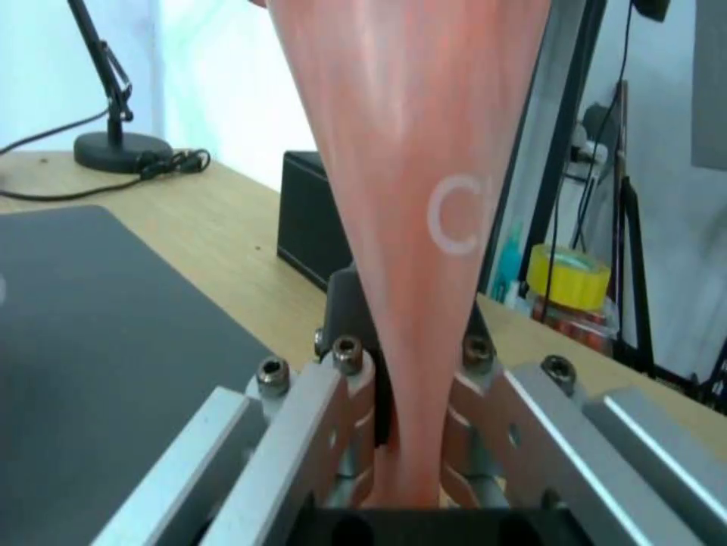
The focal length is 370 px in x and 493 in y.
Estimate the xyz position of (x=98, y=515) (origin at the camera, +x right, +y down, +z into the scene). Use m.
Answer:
(-0.125, 0.085, 0.171)

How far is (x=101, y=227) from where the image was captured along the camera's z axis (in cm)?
39.7

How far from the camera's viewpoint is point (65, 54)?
31.79 inches

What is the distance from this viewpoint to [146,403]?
224 mm

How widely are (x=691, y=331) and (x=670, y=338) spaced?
0.313 ft

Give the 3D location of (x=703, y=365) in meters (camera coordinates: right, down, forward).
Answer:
(1.791, 0.365, 1.919)

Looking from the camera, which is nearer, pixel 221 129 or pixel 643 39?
pixel 221 129

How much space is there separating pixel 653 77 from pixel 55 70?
8.142 ft

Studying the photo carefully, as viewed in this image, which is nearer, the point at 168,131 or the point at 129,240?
the point at 129,240

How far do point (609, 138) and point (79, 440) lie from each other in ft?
7.167

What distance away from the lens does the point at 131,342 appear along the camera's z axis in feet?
0.862

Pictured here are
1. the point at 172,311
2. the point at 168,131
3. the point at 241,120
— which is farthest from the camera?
the point at 168,131

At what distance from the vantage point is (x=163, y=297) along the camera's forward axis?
1.023ft

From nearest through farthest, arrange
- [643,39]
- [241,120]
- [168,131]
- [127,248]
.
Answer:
[127,248]
[241,120]
[168,131]
[643,39]

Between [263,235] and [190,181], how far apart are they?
0.732ft

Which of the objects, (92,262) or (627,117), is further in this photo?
(627,117)

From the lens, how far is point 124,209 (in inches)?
18.56

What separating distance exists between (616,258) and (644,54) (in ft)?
2.685

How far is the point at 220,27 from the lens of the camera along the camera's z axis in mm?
735

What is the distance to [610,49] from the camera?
191.7 centimetres

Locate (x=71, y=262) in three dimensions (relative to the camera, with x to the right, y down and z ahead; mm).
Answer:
(-268, -8, 334)

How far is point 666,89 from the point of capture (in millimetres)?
1869

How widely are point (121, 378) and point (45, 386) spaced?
0.128 feet
